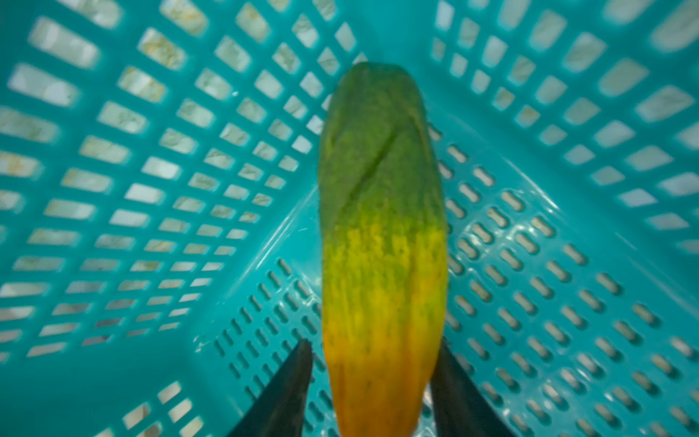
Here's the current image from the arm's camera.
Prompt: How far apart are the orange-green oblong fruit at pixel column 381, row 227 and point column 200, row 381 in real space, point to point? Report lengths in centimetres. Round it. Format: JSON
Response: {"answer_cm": 14}

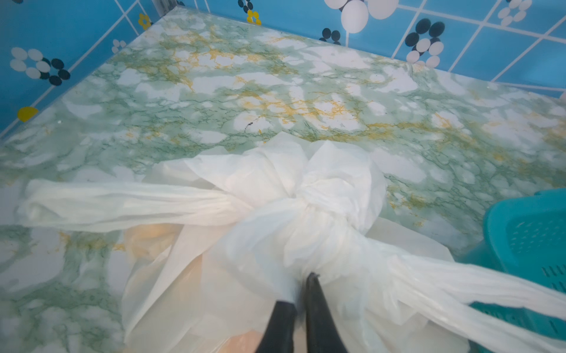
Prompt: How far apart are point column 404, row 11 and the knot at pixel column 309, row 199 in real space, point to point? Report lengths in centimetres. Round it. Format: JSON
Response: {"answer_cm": 44}

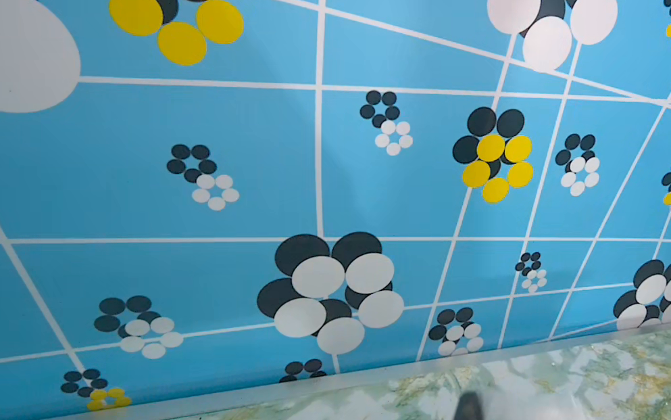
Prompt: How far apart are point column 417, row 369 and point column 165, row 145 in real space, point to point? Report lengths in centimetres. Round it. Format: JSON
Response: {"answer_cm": 38}

